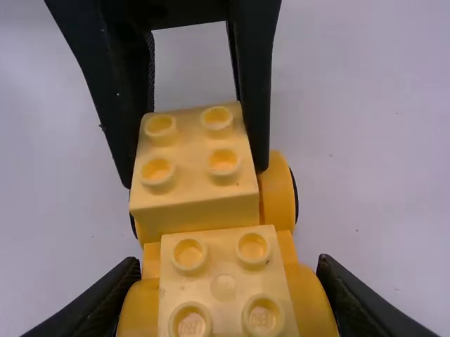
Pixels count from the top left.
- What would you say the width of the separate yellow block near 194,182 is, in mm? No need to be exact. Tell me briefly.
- Probably around 34 millimeters.
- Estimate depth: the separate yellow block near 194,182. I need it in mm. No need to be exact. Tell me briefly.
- 76 millimeters, roughly.
